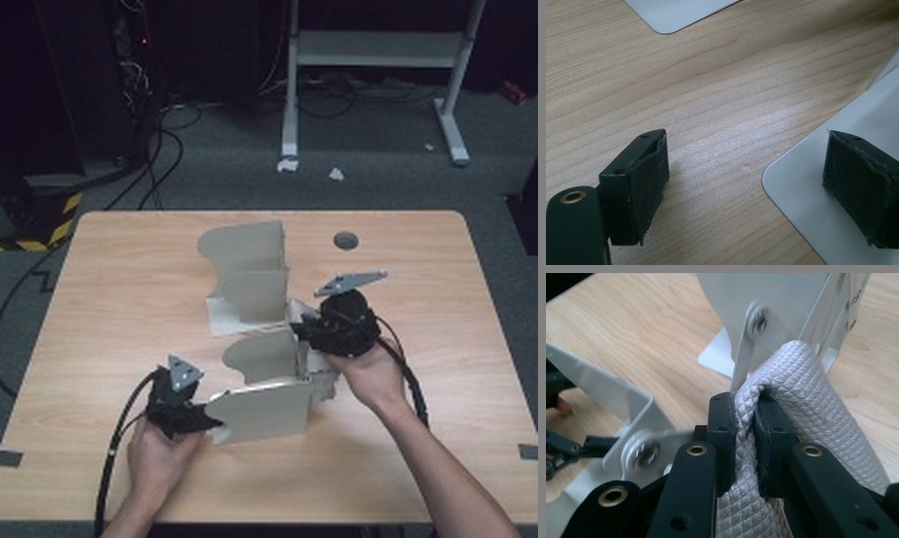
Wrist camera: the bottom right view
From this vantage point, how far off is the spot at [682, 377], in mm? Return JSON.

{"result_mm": 273}

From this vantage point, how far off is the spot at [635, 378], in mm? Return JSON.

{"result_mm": 284}

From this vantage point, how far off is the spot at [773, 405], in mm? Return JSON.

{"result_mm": 96}

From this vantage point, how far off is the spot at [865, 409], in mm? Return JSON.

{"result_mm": 222}

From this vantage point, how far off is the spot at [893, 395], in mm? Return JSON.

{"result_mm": 224}

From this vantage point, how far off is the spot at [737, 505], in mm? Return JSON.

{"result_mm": 80}

